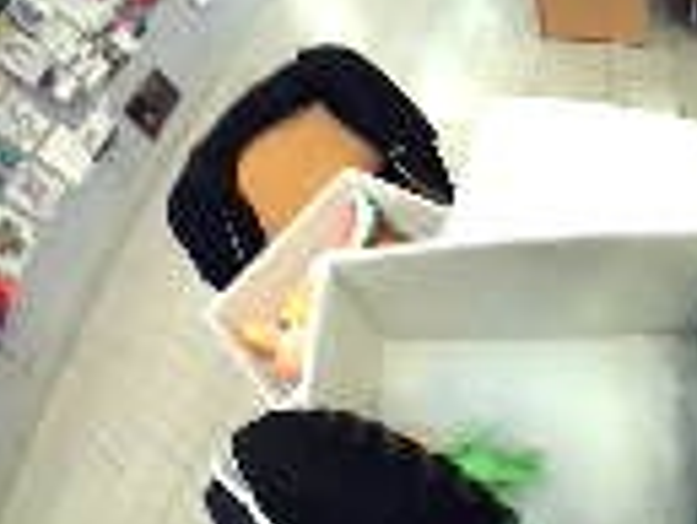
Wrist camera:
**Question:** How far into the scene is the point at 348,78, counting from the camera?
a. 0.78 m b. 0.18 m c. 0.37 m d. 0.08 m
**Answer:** a. 0.78 m

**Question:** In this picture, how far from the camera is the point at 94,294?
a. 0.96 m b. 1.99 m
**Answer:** b. 1.99 m

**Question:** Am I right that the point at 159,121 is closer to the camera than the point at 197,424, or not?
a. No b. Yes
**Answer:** a. No

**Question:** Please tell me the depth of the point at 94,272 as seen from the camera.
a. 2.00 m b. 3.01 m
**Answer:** a. 2.00 m

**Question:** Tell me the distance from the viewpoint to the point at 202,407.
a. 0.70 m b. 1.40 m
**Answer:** b. 1.40 m

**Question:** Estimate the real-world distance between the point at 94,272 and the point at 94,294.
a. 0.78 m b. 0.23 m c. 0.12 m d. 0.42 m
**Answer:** c. 0.12 m

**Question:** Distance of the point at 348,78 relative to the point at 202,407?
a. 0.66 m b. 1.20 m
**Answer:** b. 1.20 m

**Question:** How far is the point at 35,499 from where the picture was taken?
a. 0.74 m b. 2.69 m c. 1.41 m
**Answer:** c. 1.41 m

